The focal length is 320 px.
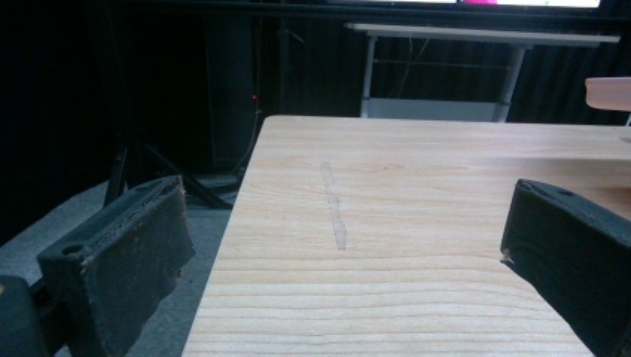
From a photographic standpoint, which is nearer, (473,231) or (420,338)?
(420,338)

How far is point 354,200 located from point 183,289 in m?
0.779

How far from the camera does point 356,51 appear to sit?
4.450ft

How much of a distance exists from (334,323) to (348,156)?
248mm

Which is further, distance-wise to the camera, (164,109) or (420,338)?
(164,109)

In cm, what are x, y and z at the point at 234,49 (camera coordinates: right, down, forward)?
(-31.2, -50.2, 125.9)

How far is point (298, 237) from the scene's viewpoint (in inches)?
9.99

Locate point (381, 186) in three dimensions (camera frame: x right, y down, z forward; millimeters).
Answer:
(72, 9, 343)

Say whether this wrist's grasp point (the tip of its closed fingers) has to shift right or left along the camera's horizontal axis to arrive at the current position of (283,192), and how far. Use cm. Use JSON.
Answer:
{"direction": "left", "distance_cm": 4.1}

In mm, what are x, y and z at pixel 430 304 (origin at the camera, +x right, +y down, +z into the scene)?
(74, 81, 204)

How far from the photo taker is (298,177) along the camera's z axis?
13.59 inches

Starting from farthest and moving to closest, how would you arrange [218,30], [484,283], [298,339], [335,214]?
1. [218,30]
2. [335,214]
3. [484,283]
4. [298,339]

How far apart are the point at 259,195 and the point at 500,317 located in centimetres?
21.2

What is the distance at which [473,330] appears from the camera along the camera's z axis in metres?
0.188

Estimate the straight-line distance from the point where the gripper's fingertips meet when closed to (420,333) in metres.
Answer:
0.118

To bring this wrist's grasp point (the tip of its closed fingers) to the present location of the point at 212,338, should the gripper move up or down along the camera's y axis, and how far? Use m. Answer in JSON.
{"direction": "down", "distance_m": 0.077}

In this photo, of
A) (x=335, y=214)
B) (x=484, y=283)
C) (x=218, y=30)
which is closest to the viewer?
(x=484, y=283)

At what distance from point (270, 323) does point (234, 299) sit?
28mm

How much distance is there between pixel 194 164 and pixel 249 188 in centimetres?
122.3

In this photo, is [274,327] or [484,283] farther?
[484,283]

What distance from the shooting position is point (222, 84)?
130.7 cm

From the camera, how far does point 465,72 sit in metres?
1.457

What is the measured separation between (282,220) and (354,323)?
0.372 ft

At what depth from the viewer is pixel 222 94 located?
1.327 metres

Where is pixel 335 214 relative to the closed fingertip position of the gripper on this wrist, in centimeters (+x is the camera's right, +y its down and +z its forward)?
(0.8, 2.6, 17.4)

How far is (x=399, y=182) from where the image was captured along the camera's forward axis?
355 mm

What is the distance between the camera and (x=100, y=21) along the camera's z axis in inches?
30.88
